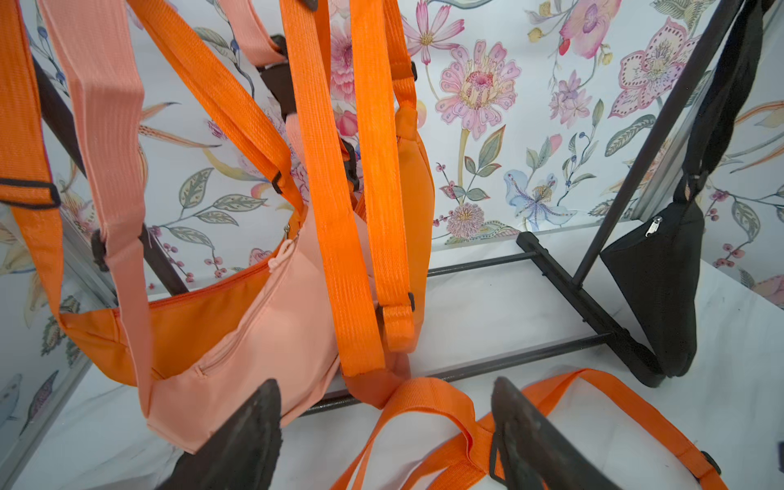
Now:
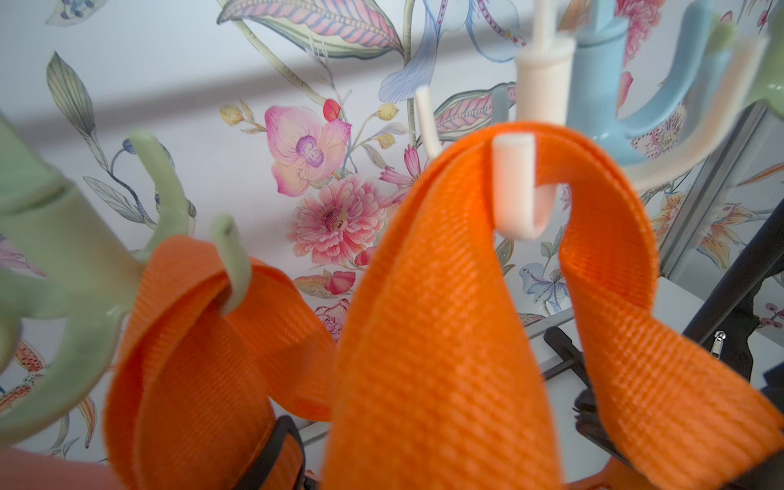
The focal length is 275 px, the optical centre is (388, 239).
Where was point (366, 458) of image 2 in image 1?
moved
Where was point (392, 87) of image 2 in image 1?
out of view
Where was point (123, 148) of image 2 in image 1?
out of view
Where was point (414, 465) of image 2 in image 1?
moved
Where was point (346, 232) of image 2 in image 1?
hidden
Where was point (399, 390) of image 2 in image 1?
moved
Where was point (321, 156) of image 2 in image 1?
out of view
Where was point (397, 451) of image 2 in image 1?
moved
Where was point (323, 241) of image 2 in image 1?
[340, 73]
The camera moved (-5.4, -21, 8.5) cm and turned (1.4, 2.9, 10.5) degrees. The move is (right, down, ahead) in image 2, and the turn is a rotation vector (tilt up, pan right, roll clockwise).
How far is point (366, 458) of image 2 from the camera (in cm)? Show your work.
In image 1: it moved, so can't triangulate
Depth ≈ 4.8 cm
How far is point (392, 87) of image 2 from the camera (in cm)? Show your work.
In image 1: out of view, so can't triangulate
Depth ≈ 27.7 cm
